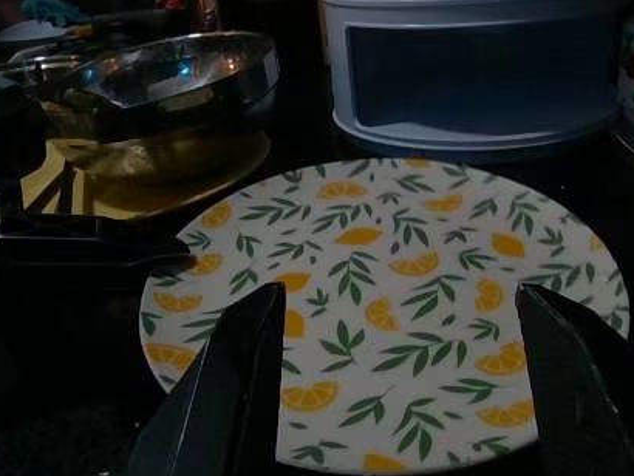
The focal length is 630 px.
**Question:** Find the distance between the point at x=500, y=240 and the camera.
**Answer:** 28.6 cm

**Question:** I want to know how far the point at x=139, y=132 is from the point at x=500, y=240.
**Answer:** 21.5 cm

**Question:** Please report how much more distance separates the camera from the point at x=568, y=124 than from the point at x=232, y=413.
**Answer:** 33.8 cm

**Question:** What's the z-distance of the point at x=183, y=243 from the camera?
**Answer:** 29.0 cm

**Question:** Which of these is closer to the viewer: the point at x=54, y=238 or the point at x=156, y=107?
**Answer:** the point at x=54, y=238

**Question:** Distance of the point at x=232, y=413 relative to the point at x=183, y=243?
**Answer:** 22.0 cm

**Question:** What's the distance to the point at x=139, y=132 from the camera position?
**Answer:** 36.8 cm

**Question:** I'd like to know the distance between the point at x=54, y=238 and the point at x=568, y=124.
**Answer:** 32.9 cm

